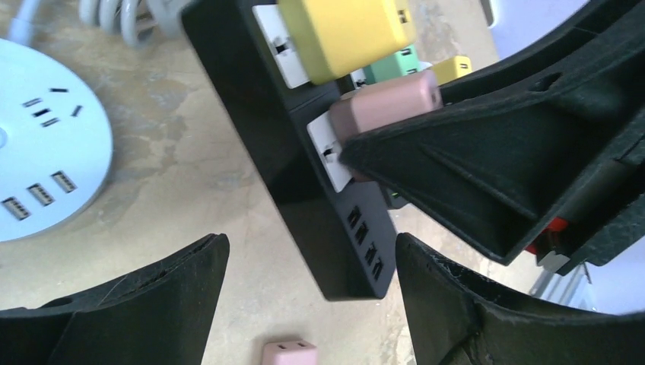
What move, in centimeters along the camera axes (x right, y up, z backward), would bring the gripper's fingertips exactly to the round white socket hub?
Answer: (-14.5, 6.0, -3.3)
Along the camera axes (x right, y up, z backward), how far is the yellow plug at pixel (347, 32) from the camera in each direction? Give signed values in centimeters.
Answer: (0.8, 5.9, -12.6)
